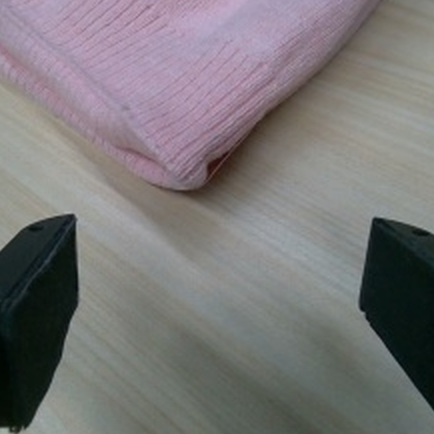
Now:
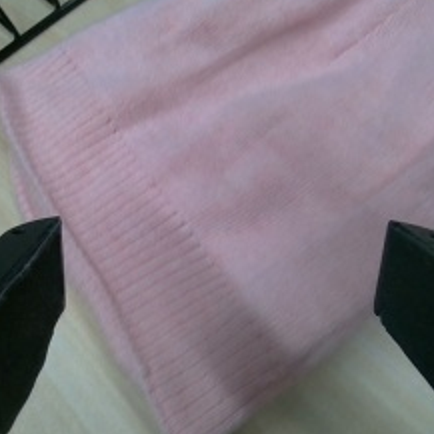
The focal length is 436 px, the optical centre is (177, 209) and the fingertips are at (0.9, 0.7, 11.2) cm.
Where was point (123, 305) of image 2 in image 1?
[96, 75]
